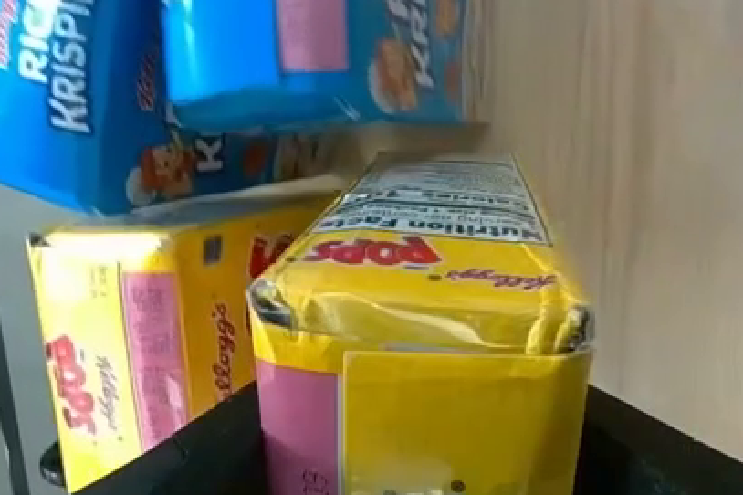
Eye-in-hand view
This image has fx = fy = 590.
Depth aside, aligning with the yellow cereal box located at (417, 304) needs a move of 0.4 cm left and 3.0 cm up.
